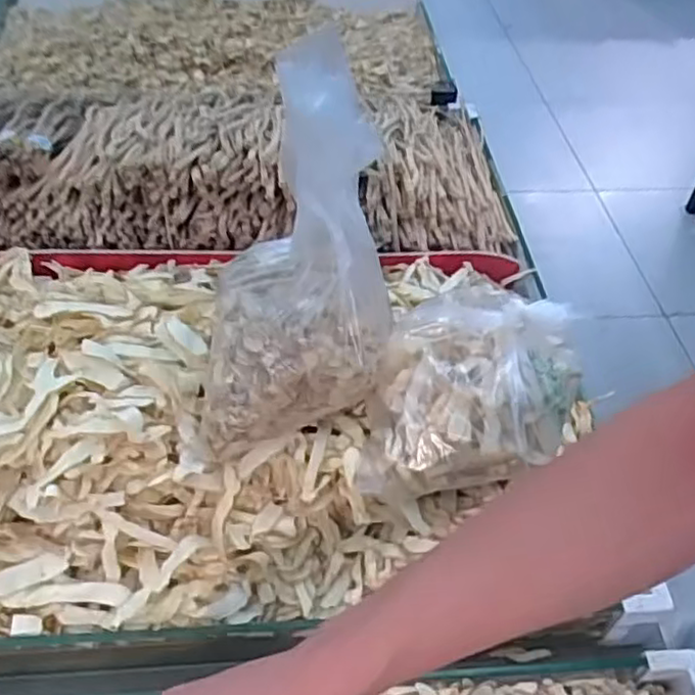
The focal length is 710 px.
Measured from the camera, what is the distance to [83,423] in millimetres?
520

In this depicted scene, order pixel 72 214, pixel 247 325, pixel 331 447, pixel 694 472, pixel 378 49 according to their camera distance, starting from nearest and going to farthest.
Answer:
pixel 694 472
pixel 247 325
pixel 331 447
pixel 72 214
pixel 378 49

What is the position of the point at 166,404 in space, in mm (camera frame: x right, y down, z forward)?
(-138, 43, 537)

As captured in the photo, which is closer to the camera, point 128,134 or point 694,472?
point 694,472

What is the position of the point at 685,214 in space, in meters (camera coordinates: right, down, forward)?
(1.074, -0.424, 2.245)

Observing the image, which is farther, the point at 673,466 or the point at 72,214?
the point at 72,214

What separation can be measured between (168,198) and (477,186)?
0.383 metres

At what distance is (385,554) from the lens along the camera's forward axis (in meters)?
0.534

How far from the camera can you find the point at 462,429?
49.3cm

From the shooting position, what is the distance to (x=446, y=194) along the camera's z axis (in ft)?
2.695

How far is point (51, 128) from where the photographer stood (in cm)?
84.8

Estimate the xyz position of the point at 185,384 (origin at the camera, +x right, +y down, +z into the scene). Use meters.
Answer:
(-0.126, 0.029, 0.550)

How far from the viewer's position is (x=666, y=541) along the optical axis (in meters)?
0.345

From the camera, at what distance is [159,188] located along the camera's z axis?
75.8 centimetres

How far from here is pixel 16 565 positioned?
0.521 meters

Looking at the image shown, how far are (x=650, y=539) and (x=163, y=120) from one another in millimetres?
738

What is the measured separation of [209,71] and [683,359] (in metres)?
1.556

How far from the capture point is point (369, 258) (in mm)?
507

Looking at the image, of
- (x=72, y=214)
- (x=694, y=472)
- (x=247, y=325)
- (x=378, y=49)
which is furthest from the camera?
(x=378, y=49)

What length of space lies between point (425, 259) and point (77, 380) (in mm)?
388

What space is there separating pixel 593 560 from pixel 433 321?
0.230 m

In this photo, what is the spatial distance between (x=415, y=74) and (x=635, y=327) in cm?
111.7

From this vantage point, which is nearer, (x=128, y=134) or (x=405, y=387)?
(x=405, y=387)
